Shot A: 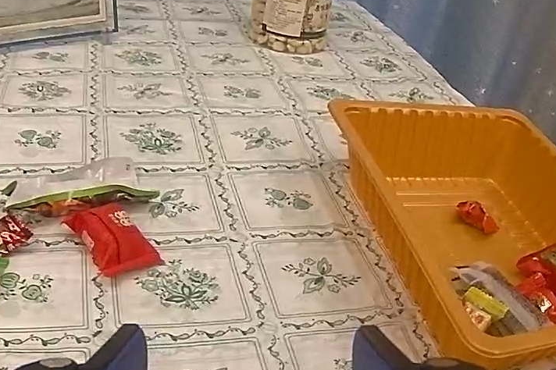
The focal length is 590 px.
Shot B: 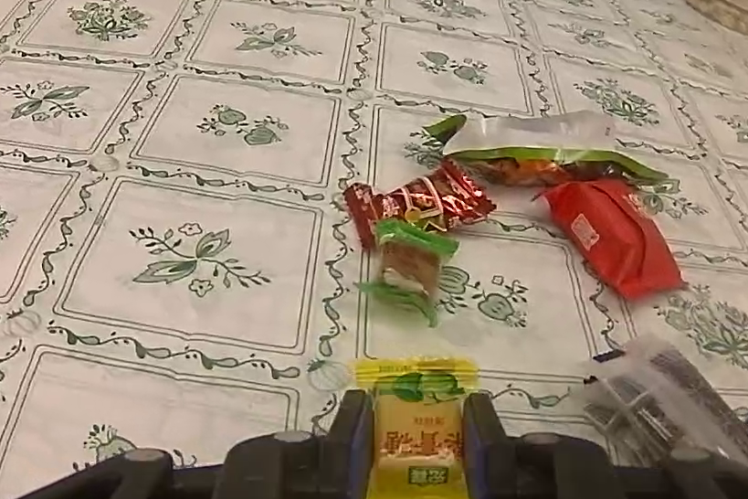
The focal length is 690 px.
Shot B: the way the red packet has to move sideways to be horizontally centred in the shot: left.
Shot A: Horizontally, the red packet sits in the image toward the left.
